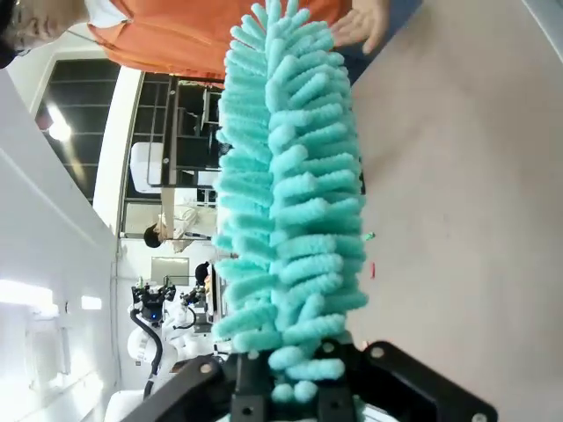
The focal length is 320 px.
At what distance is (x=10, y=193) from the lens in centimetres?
193.1

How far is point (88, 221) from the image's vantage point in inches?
152.74

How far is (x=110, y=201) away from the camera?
193.57 inches

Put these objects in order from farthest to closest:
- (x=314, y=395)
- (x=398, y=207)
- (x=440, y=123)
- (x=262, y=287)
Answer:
(x=398, y=207) > (x=440, y=123) > (x=262, y=287) > (x=314, y=395)

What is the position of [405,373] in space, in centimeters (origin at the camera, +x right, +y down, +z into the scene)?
(4.6, 5.8, 10.2)

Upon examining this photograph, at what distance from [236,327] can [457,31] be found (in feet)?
1.389

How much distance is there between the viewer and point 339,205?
0.131 metres

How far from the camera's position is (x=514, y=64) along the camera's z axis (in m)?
0.247

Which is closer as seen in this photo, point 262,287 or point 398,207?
point 262,287

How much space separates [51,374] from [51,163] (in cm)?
217.4

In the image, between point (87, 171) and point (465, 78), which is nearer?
point (465, 78)

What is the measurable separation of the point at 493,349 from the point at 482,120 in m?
0.259

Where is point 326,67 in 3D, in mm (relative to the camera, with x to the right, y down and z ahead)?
(22, -73, 141)

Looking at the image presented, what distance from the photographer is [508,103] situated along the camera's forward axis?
0.864ft

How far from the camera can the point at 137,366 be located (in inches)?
192.04

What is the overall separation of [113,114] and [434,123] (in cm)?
595.9

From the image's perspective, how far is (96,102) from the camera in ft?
15.940
